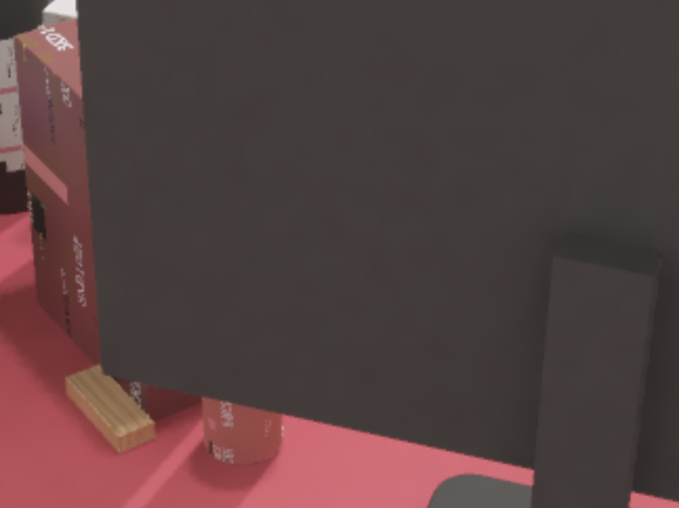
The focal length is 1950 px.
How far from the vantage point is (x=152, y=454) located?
4.351 feet

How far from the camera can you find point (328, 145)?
3.533 ft

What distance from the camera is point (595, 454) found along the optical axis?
1.103 metres

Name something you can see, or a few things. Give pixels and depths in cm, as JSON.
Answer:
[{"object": "block", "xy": [110, 408], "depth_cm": 133.9}]

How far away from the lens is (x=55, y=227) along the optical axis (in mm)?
1377

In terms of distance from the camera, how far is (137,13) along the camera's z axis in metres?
1.070

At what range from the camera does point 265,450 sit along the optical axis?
131.1 centimetres

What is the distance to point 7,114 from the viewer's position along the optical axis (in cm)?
150.0
